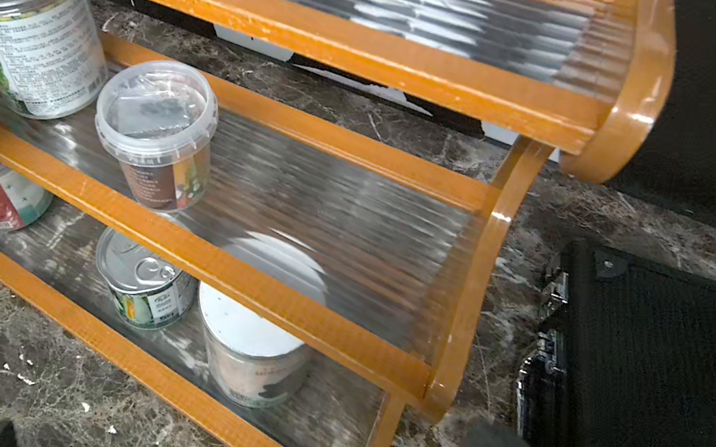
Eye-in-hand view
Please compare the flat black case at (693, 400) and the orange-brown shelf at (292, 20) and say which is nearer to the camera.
The orange-brown shelf.
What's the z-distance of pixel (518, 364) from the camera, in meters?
Around 0.448 m.
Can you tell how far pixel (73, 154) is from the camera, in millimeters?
That's 288 mm.
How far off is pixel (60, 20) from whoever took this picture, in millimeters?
It's roughly 250 mm from the lens.
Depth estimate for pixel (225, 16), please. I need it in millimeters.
That's 174 mm.
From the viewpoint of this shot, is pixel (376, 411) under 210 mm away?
No
